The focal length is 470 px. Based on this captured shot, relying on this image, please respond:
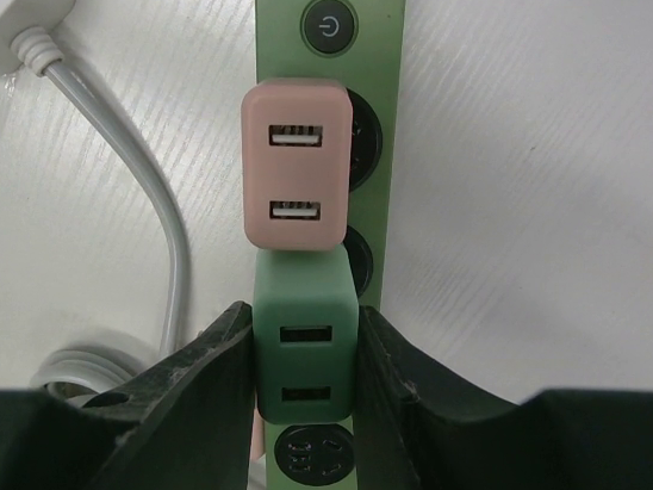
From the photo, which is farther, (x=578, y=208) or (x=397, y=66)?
(x=578, y=208)

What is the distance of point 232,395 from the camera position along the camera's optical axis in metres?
0.099

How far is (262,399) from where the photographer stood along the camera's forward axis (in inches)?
4.75

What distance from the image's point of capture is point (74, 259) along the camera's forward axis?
7.88 inches

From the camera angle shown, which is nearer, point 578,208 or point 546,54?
point 546,54

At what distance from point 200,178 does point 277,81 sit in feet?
0.279

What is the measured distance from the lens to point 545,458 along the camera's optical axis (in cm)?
3.5

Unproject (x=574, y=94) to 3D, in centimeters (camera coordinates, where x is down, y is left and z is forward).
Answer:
(-5.6, -9.3, 17.8)

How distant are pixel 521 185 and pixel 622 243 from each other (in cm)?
5.5

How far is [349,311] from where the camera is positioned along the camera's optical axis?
0.113m

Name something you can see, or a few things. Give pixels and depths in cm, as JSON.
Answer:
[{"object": "empty socket", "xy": [315, 454], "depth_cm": 20.6}, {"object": "green USB charger plug", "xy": [305, 349], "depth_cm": 11.5}, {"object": "green power strip", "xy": [389, 86], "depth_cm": 14.9}, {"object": "pink charger", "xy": [296, 163], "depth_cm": 11.1}]

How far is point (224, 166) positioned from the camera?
0.186 meters

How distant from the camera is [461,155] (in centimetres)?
18.4

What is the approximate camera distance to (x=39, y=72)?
6.28 inches

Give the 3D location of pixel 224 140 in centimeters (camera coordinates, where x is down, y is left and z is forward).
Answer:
(-4.1, 4.0, 18.2)

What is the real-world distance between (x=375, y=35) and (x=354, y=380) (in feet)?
0.333

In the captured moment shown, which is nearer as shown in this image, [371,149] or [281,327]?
[281,327]

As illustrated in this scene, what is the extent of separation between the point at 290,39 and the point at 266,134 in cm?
5.2
